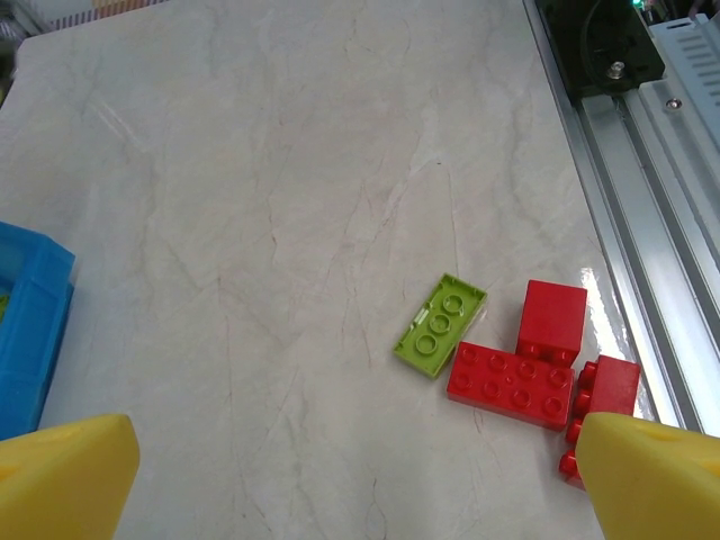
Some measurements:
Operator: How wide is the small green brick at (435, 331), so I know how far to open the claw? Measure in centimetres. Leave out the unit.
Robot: 3.1
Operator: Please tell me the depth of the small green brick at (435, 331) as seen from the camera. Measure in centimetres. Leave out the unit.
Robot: 27.6
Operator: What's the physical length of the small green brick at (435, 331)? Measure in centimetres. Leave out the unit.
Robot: 6.4
